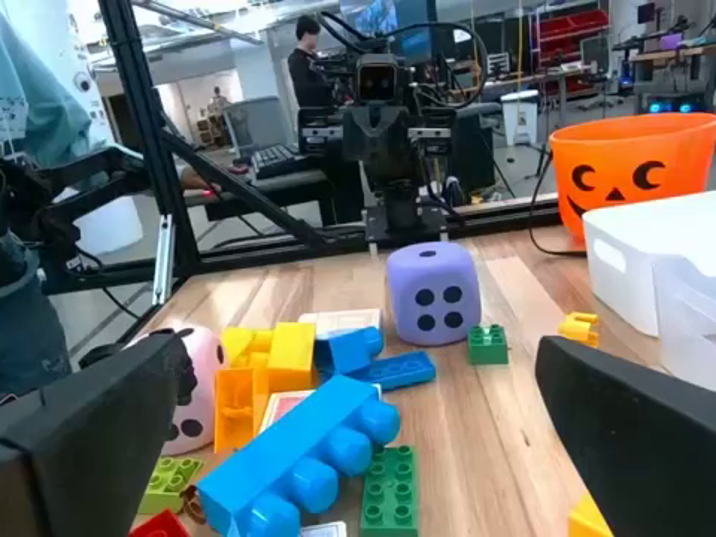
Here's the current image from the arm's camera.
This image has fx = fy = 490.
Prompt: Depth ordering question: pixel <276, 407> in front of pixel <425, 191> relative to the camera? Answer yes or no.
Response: yes

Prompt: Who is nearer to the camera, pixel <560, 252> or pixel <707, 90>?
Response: pixel <560, 252>

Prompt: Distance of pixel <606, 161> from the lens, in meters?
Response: roughly 0.576 m

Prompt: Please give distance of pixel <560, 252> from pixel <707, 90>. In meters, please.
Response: roughly 4.520 m

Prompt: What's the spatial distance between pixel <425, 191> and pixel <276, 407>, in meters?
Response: roughly 0.533 m

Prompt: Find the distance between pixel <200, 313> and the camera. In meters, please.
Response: roughly 0.632 m

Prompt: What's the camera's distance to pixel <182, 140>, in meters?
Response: roughly 0.763 m

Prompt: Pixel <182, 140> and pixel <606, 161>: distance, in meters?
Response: roughly 0.601 m

